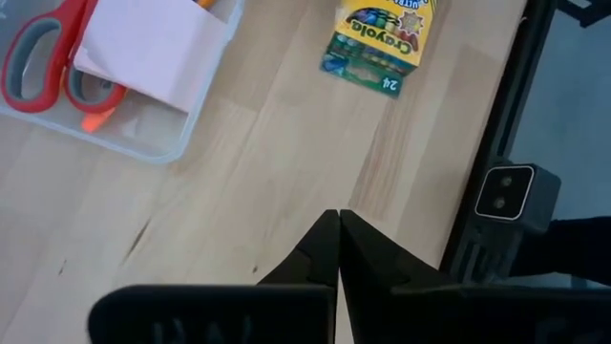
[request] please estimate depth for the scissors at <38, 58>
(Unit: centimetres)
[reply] From the lens, the scissors at <38, 58> is about 22.5 centimetres away.
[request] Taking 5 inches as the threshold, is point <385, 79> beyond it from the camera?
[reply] yes
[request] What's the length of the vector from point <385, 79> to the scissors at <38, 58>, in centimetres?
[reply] A string stretched from point <385, 79> to the scissors at <38, 58> would measure 27.0 centimetres.
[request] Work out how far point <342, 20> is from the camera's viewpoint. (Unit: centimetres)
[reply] Looking through the camera, point <342, 20> is about 23.7 centimetres away.
